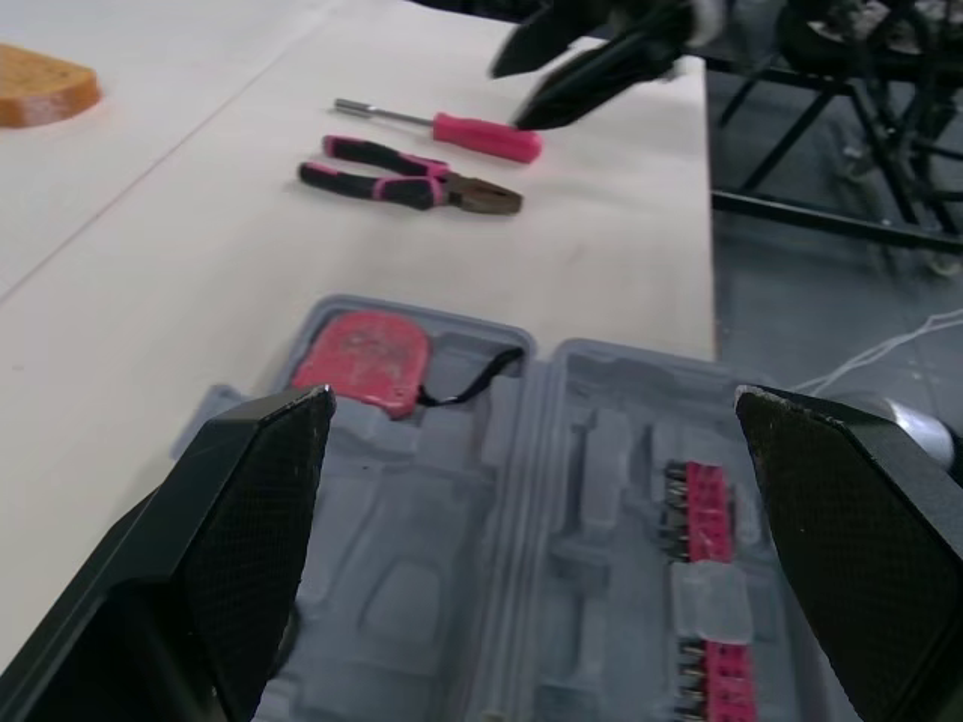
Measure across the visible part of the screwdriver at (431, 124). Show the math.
Real size ≈ 17.4 cm
Opposite edges: (336, 102), (541, 150)
Apparent size = √((541 − 336)² + (150 − 102)²) = 211 px
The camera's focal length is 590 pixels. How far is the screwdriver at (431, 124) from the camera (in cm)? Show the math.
Distance from the camera = focal length × real size / apparent size = 590 × 17.4 / 211 = 48.7 cm
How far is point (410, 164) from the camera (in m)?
0.419
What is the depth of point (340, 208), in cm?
40.3
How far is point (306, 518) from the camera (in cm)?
8.6
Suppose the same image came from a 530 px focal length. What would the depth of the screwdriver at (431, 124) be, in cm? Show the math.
Distance from the camera = focal length × real size / apparent size = 530 × 17.4 / 211 = 43.7 cm
